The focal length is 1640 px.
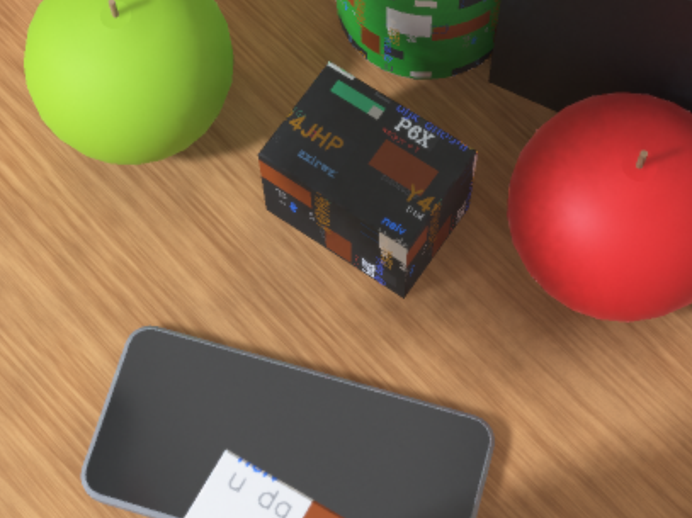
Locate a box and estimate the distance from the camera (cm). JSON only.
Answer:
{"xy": [366, 179], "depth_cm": 59.2}

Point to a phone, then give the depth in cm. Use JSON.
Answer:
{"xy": [294, 437], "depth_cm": 61.0}

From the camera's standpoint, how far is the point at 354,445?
609 millimetres

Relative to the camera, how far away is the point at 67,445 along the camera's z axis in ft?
2.028

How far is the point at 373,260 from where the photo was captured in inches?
24.37

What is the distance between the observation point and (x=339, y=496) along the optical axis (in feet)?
1.976

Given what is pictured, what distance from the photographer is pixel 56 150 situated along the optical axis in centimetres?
66.0

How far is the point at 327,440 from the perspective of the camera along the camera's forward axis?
0.609 meters

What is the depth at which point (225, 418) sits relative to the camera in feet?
2.010
